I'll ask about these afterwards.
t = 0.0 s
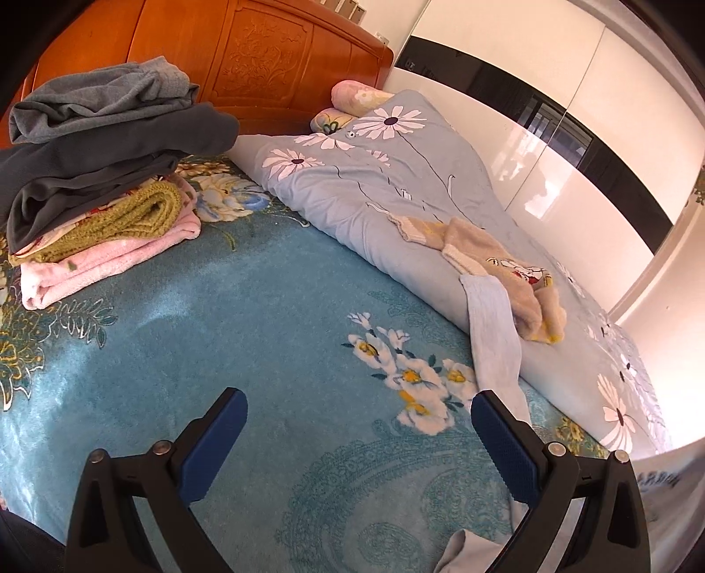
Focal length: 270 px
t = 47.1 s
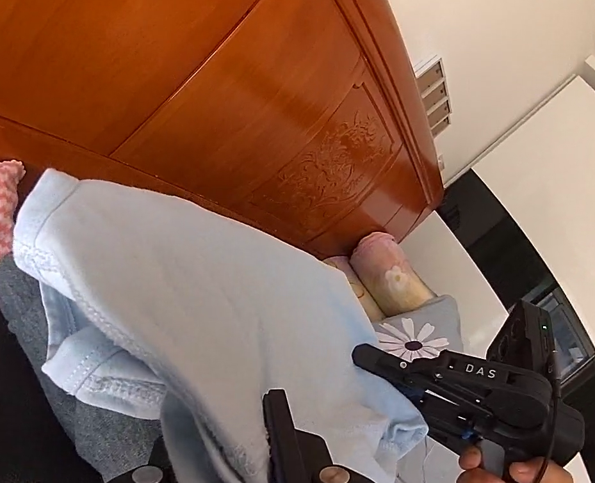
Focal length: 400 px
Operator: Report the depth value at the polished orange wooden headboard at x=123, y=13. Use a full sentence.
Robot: The z-distance from the camera to the polished orange wooden headboard at x=123, y=13 is 33.6 cm.
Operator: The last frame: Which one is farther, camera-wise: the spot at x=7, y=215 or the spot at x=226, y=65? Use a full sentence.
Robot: As for the spot at x=7, y=215 and the spot at x=226, y=65, the farther away is the spot at x=226, y=65.
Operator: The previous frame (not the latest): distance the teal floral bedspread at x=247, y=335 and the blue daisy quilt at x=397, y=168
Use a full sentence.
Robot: The vector from the teal floral bedspread at x=247, y=335 to the blue daisy quilt at x=397, y=168 has a length of 66.9 cm.
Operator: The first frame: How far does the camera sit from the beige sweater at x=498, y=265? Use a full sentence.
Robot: The beige sweater at x=498, y=265 sits 49.2 cm from the camera.
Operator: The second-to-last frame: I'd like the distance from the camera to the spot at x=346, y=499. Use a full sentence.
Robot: The distance between the lens and the spot at x=346, y=499 is 20.2 cm.
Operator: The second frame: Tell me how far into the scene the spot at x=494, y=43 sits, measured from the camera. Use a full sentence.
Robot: The spot at x=494, y=43 is at a depth of 111.9 cm.
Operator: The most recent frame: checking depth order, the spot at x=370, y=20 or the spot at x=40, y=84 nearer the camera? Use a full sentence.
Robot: Looking at the spot at x=370, y=20 and the spot at x=40, y=84, the camera sits closer to the spot at x=40, y=84.
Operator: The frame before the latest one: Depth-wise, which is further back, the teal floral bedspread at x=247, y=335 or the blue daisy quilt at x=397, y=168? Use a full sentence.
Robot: Depth comparison of the teal floral bedspread at x=247, y=335 and the blue daisy quilt at x=397, y=168: the farther is the blue daisy quilt.
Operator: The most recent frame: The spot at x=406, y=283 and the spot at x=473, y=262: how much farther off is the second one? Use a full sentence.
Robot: Relative to the spot at x=406, y=283, the spot at x=473, y=262 is further back by 62.9 cm.
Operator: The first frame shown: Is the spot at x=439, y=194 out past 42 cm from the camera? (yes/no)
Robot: yes
